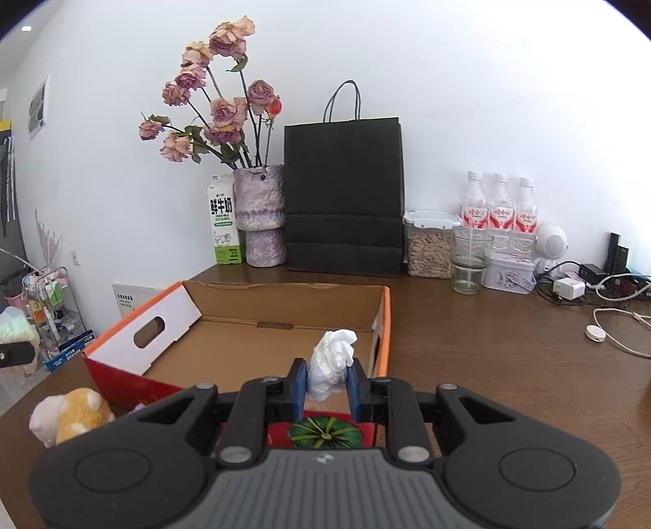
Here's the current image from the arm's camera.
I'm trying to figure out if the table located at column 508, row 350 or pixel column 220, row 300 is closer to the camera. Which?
The table located at column 508, row 350
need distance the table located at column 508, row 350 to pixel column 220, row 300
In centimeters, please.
44 centimeters
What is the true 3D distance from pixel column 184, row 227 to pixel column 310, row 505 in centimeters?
101 centimeters
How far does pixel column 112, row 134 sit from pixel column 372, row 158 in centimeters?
104 centimeters
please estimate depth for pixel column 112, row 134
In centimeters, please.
84 centimeters
